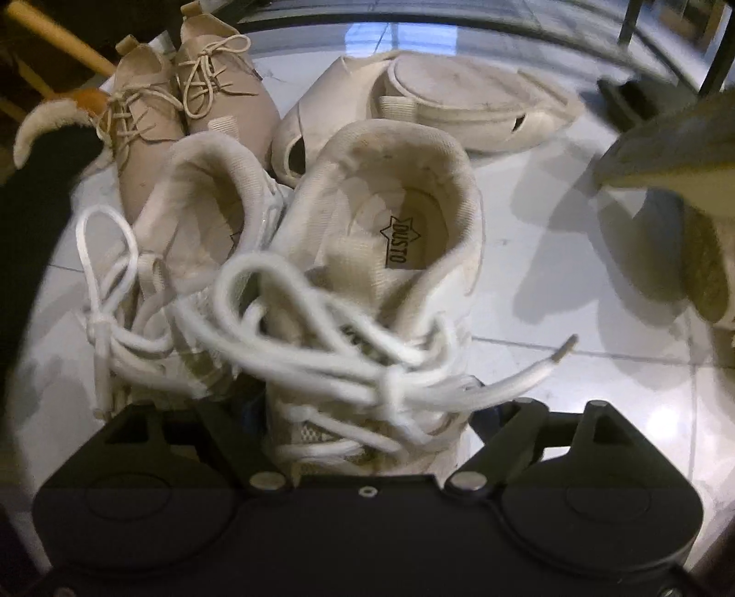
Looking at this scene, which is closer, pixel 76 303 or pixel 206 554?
pixel 206 554

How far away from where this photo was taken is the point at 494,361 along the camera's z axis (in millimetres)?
199

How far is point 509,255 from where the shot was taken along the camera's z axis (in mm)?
226

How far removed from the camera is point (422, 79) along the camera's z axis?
0.602 ft

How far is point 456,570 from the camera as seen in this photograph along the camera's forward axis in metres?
0.034

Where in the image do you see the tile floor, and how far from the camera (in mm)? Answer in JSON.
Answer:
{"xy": [574, 391], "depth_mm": 185}

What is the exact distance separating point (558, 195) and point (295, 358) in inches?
10.24

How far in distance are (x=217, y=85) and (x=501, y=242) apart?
0.869 feet

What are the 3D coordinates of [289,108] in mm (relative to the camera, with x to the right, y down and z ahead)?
(-81, -201, 314)

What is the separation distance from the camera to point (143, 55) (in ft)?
0.774

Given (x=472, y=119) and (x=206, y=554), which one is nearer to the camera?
(x=206, y=554)

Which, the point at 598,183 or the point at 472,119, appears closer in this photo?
the point at 472,119

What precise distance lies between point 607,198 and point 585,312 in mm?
124

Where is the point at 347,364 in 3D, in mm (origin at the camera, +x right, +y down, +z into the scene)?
(-5, 18, 89)

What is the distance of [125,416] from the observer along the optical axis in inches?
2.78

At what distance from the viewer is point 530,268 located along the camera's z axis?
0.724ft

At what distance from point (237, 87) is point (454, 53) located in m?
0.281

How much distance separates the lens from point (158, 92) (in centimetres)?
21.2
